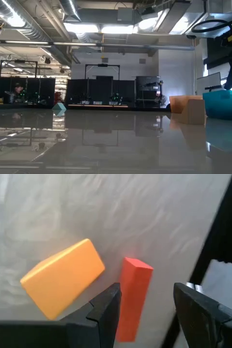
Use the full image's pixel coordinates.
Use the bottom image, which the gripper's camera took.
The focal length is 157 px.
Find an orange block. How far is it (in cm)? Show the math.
Location: (63, 278)
Edge pixels: (34, 301), (95, 249)
Apparent size = √((95 - 34)² + (301 - 249)²) = 80 px
Real size ≈ 5.2 cm
Distance = focal length × real size / apparent size = 157 × 5.2 / 80 = 10.2 cm
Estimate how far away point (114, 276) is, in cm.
13.9
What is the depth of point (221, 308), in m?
0.068
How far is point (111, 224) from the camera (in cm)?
12.8
